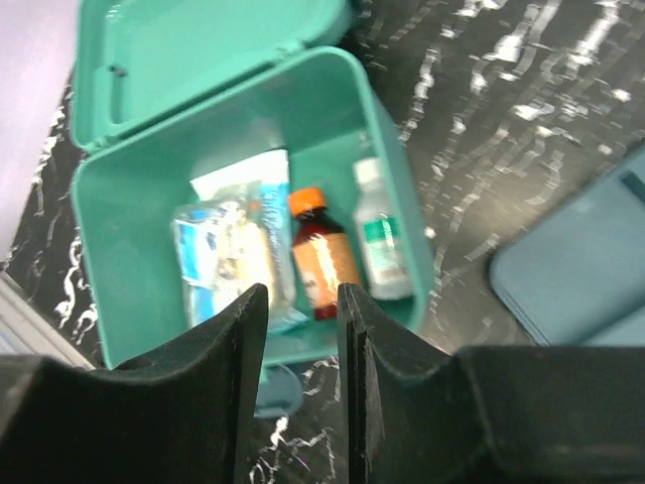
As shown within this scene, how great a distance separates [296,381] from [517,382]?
211 mm

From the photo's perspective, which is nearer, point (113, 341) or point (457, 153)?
point (113, 341)

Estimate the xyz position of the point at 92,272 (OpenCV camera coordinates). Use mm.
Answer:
(-157, 18, 268)

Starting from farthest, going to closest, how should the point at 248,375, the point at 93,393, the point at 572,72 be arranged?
1. the point at 572,72
2. the point at 248,375
3. the point at 93,393

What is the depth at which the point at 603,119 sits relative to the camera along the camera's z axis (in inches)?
10.34

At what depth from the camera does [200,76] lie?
0.848 feet

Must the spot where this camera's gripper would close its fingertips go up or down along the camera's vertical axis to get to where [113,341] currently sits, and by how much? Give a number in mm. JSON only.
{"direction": "down", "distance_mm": 49}

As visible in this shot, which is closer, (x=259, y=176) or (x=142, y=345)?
(x=142, y=345)

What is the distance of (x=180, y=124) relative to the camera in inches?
9.62

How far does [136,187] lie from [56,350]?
0.950ft

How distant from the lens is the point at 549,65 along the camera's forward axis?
273mm

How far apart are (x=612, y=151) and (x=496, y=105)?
3.21 inches

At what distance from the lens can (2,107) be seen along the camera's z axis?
17.49 inches

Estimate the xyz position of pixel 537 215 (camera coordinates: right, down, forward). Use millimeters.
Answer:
(151, -21, 278)

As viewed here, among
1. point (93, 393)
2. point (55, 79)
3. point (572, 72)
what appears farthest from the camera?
point (55, 79)

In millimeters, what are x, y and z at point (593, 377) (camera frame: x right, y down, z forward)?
(23, 11, 33)

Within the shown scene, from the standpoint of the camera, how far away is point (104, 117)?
0.291 meters

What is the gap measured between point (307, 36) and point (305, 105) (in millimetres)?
53

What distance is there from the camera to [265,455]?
0.365 metres

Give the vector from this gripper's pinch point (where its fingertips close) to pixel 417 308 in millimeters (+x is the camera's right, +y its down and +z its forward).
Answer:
(53, 13, 38)

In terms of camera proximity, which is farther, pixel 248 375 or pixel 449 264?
pixel 449 264

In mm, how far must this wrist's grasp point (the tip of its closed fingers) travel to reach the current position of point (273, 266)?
167

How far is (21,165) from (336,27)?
0.463 metres

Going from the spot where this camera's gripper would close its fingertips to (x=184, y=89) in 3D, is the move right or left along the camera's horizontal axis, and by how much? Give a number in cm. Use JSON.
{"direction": "left", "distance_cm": 8.1}

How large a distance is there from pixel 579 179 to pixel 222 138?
25.0cm

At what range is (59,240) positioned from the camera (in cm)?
46.1

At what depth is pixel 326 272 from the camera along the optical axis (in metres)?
0.289
